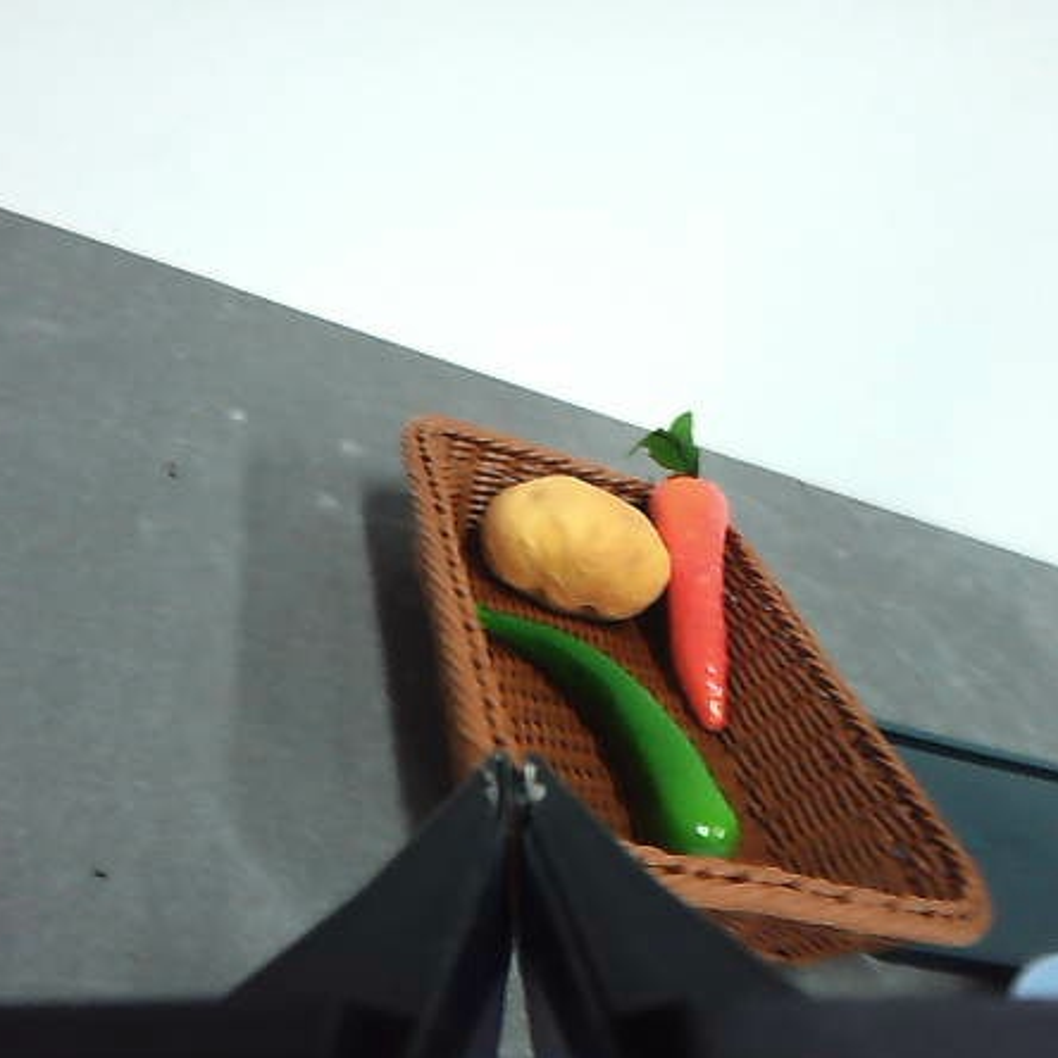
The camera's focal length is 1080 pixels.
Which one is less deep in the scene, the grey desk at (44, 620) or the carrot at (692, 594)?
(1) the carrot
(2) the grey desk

2

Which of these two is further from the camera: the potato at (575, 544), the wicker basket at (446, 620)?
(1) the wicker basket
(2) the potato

2

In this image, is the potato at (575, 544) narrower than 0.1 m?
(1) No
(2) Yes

2

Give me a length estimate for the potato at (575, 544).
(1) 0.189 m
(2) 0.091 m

2

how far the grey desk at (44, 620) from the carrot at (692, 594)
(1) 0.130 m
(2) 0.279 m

2

